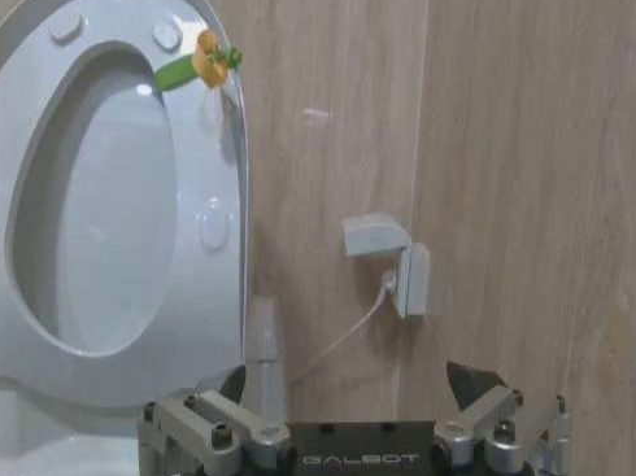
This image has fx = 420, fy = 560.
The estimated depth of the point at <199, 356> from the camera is 54.3 centimeters.
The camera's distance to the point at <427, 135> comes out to 87.5 centimeters.
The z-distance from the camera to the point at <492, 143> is 54.3 centimeters.
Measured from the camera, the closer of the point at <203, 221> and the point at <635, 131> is the point at <635, 131>.
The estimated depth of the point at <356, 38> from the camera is 93.1 centimeters.
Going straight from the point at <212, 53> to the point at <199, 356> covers 28.8 centimeters.
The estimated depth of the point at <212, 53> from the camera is 52.7 centimeters.
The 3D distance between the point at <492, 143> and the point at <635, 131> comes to 24.8 centimeters.
